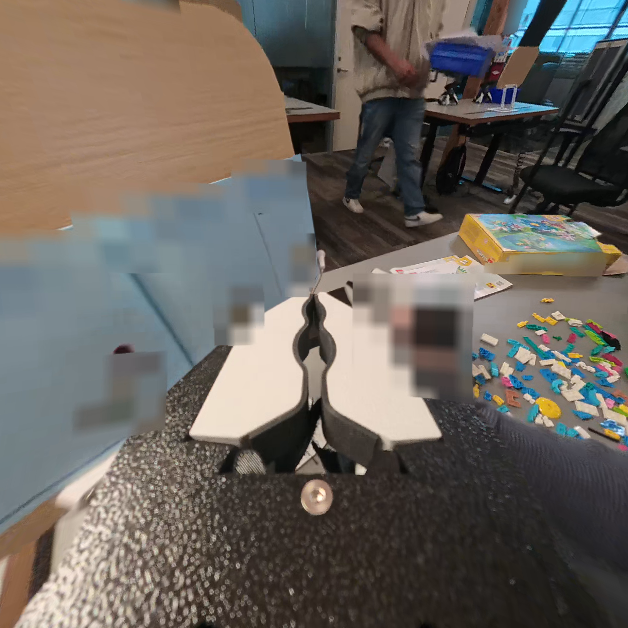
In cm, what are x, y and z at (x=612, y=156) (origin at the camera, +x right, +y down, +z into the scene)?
(202.2, -106.5, 178.5)

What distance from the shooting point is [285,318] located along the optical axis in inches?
4.17

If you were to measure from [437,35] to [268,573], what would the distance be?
8.026 ft

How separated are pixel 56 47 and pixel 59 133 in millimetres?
36

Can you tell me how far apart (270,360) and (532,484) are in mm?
287

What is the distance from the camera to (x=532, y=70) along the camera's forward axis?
3.503 meters

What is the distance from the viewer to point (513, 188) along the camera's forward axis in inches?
102.33

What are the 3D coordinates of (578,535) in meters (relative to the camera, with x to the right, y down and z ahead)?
(0.234, 0.196, 0.233)

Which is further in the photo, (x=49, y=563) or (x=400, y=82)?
(x=400, y=82)

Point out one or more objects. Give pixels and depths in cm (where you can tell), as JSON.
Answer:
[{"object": "light blue instruction booklet", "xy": [102, 305]}, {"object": "person", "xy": [391, 102], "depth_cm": 178.3}, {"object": "black chair", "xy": [570, 183], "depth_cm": 177.2}, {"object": "yellow Lego box", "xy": [537, 243], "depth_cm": 59.7}, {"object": "blue bin", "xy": [459, 59], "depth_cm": 165.2}, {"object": "wooden stand", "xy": [119, 102], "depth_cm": 14.3}]

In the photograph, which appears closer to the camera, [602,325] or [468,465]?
[468,465]

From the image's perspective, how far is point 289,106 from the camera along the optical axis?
5.076 feet

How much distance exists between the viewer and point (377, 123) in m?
1.871

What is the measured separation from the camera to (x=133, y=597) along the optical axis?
3.8cm

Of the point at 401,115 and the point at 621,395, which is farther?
the point at 401,115

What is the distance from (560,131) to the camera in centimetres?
186.8

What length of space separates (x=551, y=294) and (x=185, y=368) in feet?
2.337

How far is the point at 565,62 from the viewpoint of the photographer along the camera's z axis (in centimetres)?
347.6
